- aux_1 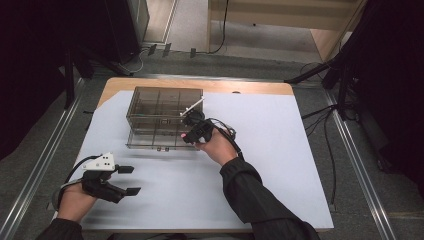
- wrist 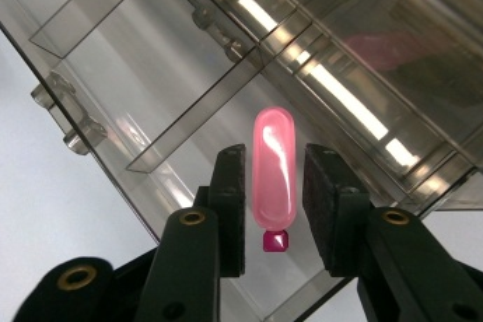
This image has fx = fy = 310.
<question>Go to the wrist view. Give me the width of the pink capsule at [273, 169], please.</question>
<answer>1.3 cm</answer>
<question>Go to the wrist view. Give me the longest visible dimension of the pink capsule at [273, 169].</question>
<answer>4.2 cm</answer>
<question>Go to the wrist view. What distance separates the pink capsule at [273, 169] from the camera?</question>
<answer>8.9 cm</answer>
